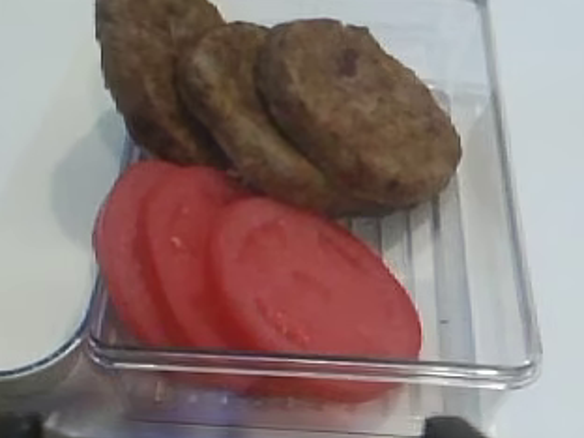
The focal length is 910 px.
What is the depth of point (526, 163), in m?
0.377
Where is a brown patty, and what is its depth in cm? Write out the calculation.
Location: (354, 109)
Edge pixels: (273, 28), (437, 192)
Span in pixels = √((437 − 273)² + (192 − 28)²) = 232 px
Actual span ≈ 8.5 cm
Depth = focal length × actual span ÷ span in pixels = 910 × 8.5 ÷ 232 = 33.3 cm
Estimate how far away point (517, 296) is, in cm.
29.0
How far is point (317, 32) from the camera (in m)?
0.343
